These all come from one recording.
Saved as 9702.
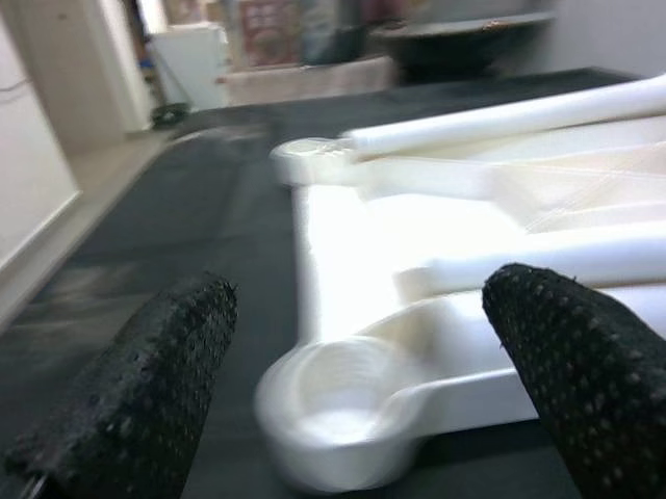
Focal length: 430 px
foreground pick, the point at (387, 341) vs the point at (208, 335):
the point at (208, 335)
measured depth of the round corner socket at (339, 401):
16 centimetres
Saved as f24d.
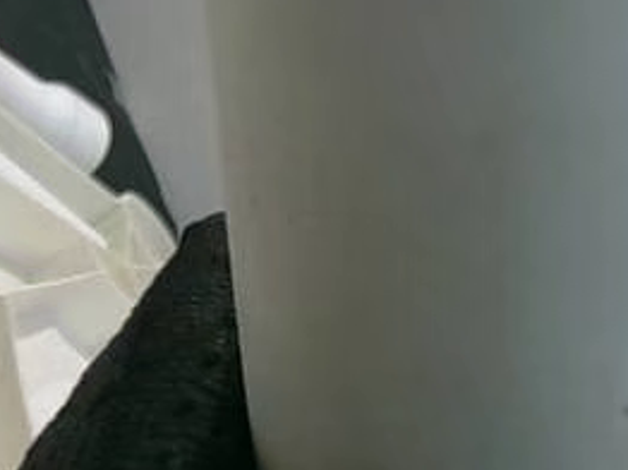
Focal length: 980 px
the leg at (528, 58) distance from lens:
5 centimetres
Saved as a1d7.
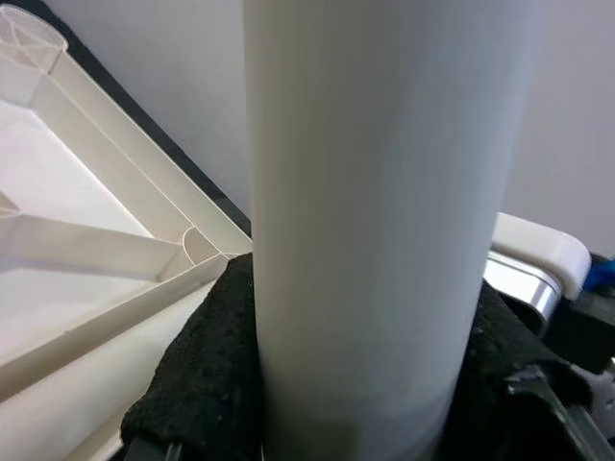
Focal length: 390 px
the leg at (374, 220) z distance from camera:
5 centimetres
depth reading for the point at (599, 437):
6 centimetres
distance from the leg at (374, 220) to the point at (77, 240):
21 centimetres
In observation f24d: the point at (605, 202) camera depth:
5 centimetres
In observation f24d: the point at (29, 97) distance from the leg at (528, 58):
44 centimetres
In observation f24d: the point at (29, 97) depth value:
46 centimetres
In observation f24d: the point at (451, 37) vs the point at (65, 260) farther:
the point at (65, 260)
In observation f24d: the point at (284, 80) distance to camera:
5 centimetres
